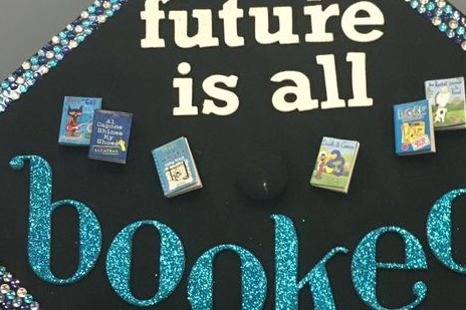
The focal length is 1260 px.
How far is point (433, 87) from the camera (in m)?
0.60
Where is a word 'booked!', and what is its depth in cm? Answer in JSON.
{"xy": [283, 257], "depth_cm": 59.7}
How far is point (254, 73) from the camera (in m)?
0.61
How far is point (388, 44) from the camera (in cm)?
60.7
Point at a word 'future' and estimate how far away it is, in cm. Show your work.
Location: (267, 28)
Opposite edges: (145, 32), (384, 24)
Size in pixels = √((384 - 145)² + (32 - 24)²) = 239 px
Real size ≈ 11.7 cm
Distance from the camera = focal length × real size / size in pixels = 1260 × 11.7 / 239 = 61.7 cm
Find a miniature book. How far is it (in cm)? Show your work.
Location: (176, 168)
Opposite edges: (170, 143), (183, 194)
Size in pixels = √((183 - 170)² + (194 - 143)²) = 53 px
Real size ≈ 2.5 cm
Distance from the camera = focal length × real size / size in pixels = 1260 × 2.5 / 53 = 59.4 cm
